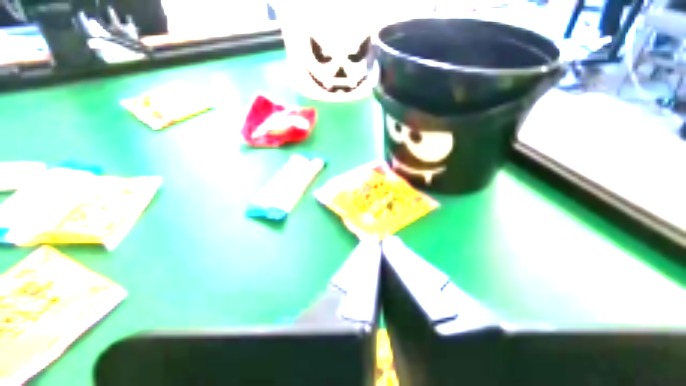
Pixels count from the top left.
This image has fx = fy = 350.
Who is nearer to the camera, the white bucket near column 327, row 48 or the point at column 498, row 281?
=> The point at column 498, row 281
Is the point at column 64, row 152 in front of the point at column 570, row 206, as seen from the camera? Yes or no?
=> No
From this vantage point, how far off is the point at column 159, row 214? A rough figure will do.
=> 11 in
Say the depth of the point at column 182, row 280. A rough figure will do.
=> 9 in
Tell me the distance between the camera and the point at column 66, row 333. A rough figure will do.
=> 8 in
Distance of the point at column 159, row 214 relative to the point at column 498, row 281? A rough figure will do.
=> 10 in
